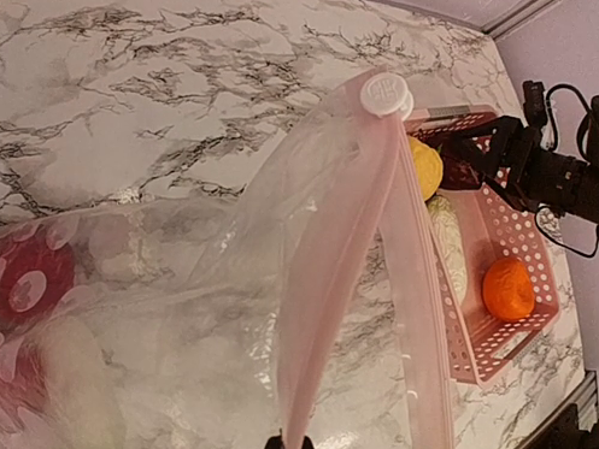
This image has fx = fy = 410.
**Has the spot at (x=51, y=287) got more than 10 centimeters of space between it and the camera? (Y/N)**
Y.

**The spot at (x=40, y=194) and the spot at (x=201, y=95): distance in centimetres?**
18.3 centimeters.

**Now determine: the spot at (x=40, y=194) or the spot at (x=579, y=231), which is farther from the camera?**
The spot at (x=579, y=231).

**How far is the spot at (x=201, y=95) from me, looking through this camera in centimetres?**
38.7 centimeters.

**From the camera, how far is the spot at (x=570, y=198) in centimetres?**
33.8 centimeters.

**Find the depth of the spot at (x=42, y=102). [centimetres]**
31.1 centimeters.

